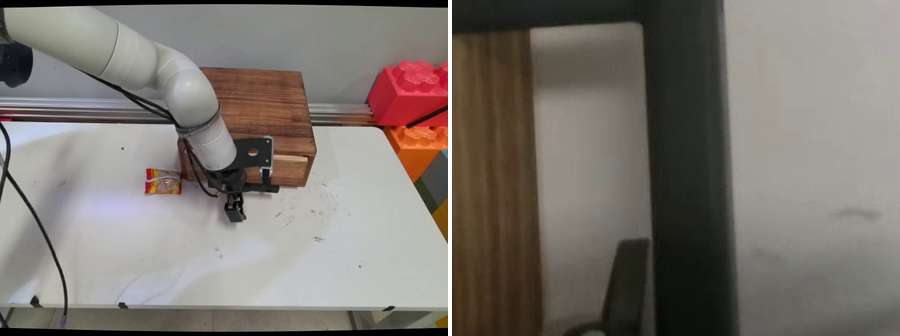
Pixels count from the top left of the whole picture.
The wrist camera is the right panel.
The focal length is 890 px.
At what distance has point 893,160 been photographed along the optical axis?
0.226 meters

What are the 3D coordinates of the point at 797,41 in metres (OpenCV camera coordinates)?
(0.031, -0.033, 0.228)

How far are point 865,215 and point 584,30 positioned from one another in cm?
8.9

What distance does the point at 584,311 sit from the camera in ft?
0.796

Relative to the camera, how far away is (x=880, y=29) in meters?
0.225

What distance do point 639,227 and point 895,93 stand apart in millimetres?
75

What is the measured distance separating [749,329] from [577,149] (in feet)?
0.216

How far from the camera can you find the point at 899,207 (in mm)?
227

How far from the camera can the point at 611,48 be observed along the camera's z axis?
0.238 m

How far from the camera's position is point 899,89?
22.5cm

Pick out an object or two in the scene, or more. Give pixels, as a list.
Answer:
- black T-shaped bar handle (685, 93)

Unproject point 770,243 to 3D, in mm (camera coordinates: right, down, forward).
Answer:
(25, 20, 233)

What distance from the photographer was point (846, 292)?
0.231 m

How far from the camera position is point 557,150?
24.2 centimetres
